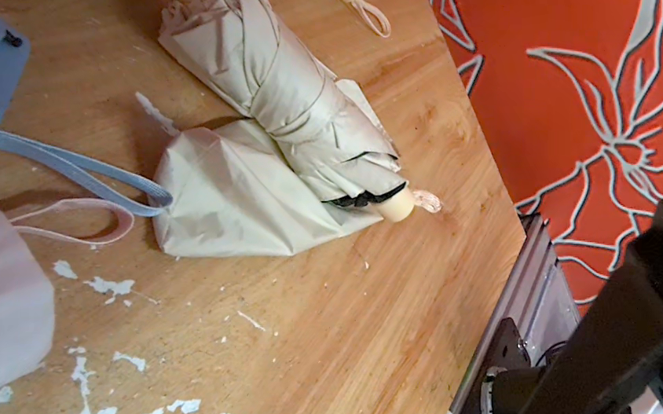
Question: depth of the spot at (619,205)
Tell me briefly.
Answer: About 651 millimeters.

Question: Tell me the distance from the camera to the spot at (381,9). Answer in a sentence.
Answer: That's 524 millimeters.

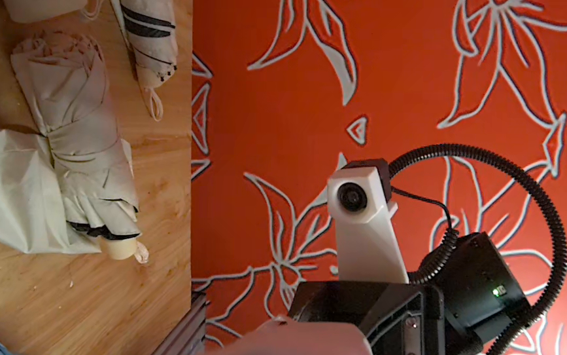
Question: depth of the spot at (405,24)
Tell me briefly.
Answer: About 687 millimeters.

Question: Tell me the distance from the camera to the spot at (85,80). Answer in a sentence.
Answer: That's 315 millimeters.

